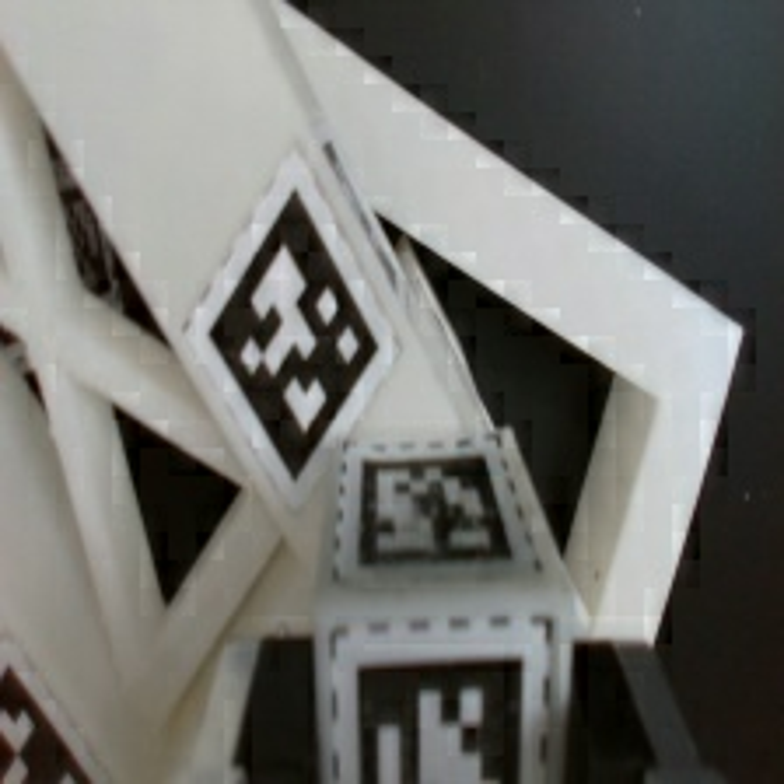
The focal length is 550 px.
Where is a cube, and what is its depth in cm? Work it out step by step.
Position in the image: (449, 614)
Opposite edges: (316, 607), (579, 607)
Apparent span = 579 - 316 = 263 px
Real span ≈ 3.2 cm
Depth = focal length · real span / apparent span = 550 · 3.2 / 263 = 6.7 cm
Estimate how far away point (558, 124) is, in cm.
18.4
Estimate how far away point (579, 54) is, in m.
0.182
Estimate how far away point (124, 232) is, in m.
0.086
